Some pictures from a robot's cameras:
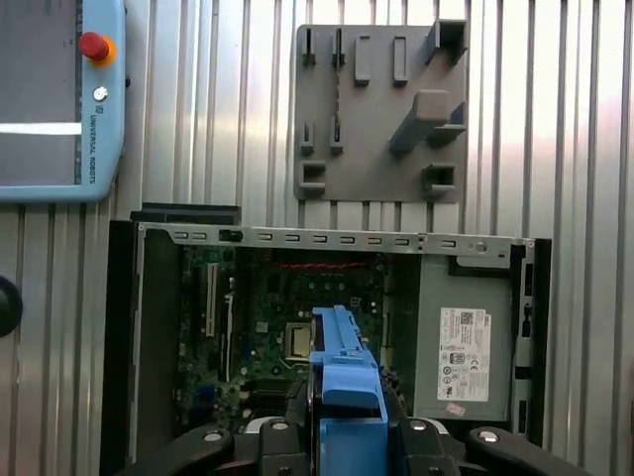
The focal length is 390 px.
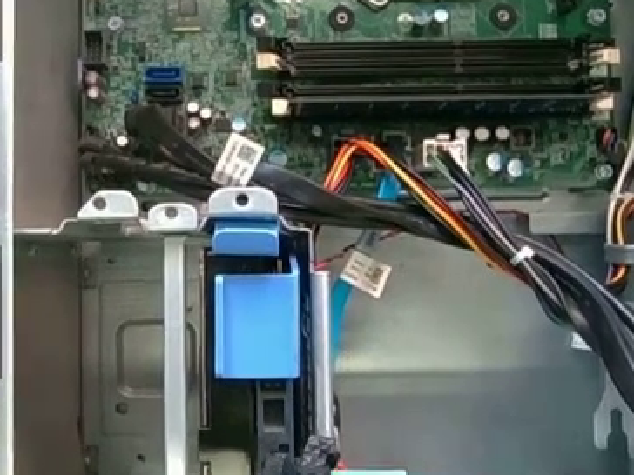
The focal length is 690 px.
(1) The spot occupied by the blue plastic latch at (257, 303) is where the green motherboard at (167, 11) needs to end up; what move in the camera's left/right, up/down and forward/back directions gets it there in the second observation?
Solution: right: 41 mm; down: 116 mm; back: 146 mm
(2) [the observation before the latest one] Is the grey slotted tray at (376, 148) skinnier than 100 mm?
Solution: no
